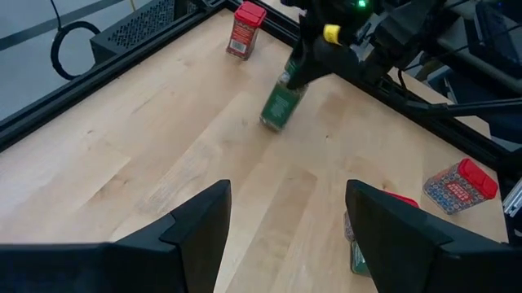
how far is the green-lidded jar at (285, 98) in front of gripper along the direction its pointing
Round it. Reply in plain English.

Approximately 0.29 meters.

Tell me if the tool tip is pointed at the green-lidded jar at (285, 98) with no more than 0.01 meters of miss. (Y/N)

N.

